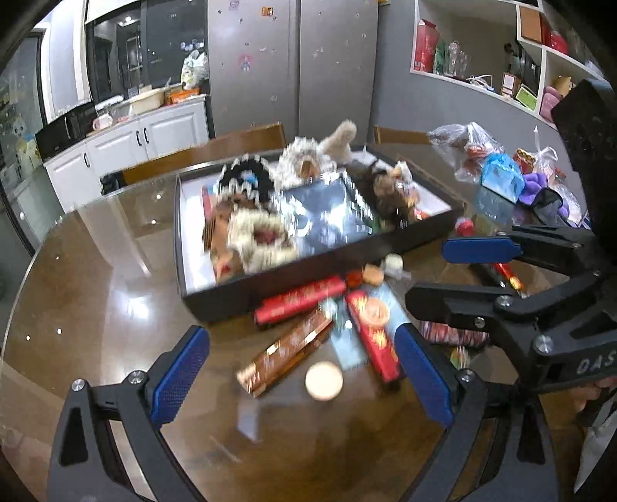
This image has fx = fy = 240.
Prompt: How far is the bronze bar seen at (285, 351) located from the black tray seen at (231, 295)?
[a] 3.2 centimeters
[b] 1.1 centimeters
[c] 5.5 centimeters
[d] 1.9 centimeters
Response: [c]

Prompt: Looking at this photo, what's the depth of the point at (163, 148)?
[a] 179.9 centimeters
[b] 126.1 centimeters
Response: [b]

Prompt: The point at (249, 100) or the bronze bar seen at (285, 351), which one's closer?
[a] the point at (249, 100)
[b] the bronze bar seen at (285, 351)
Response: [b]

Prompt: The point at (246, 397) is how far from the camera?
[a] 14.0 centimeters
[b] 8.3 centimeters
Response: [a]

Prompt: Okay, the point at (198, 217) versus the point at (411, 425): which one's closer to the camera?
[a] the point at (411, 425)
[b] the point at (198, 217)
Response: [a]

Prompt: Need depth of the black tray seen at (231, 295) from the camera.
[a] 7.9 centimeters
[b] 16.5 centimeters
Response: [b]

